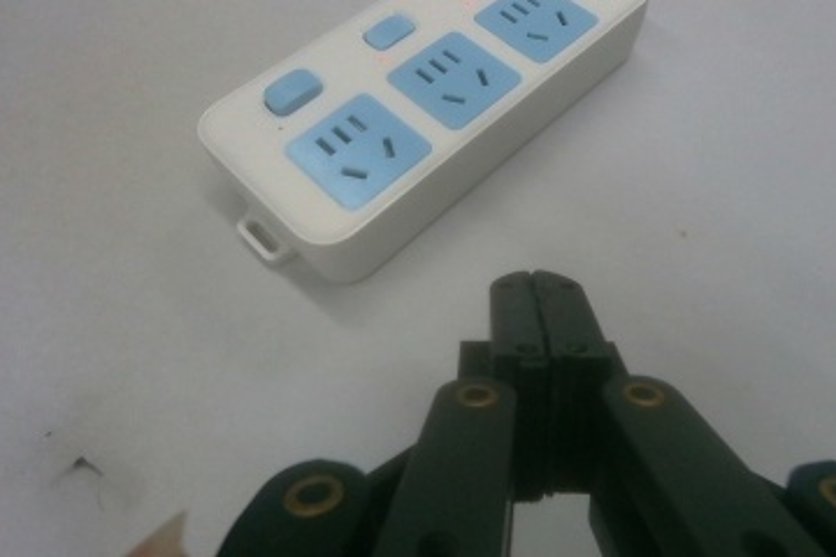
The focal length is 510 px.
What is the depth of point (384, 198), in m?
0.15
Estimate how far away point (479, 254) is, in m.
0.17
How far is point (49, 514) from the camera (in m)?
0.14
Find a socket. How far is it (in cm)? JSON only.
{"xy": [456, 80], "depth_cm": 16.8}
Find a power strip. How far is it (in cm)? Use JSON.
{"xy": [358, 135], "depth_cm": 15.7}
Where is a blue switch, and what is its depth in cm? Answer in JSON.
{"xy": [293, 89], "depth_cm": 16.2}
